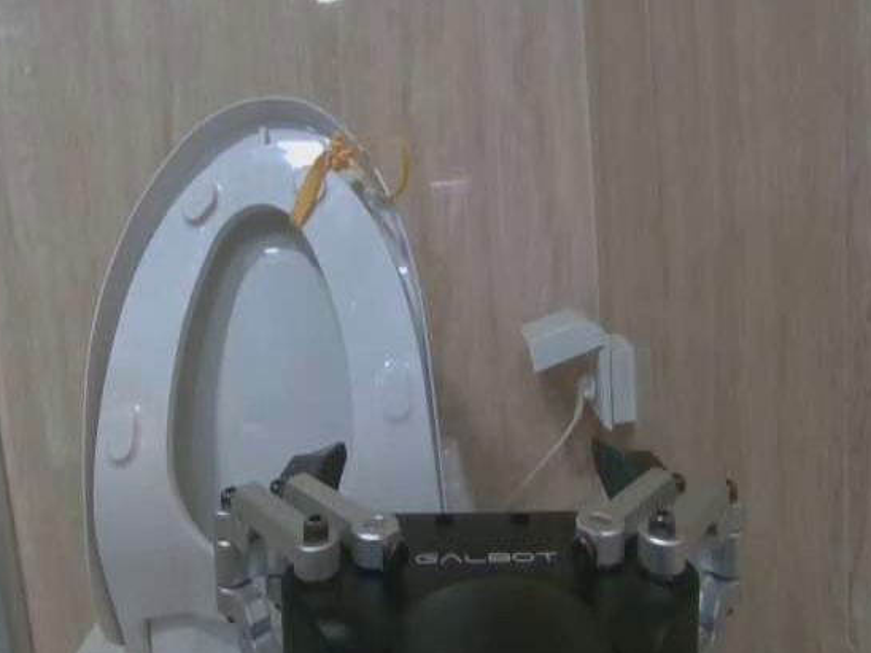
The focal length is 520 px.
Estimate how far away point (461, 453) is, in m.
0.889
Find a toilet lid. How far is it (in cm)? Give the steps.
Location: (258, 340)
Endpoints: (87, 391), (426, 349)
Apparent size = √((426 − 87)² + (391 − 349)²) = 342 px
Actual size ≈ 37.9 cm
Depth = focal length × actual size ÷ apparent size = 520 × 37.9 ÷ 342 = 57.6 cm
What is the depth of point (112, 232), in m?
0.865
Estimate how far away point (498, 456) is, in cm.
88.6
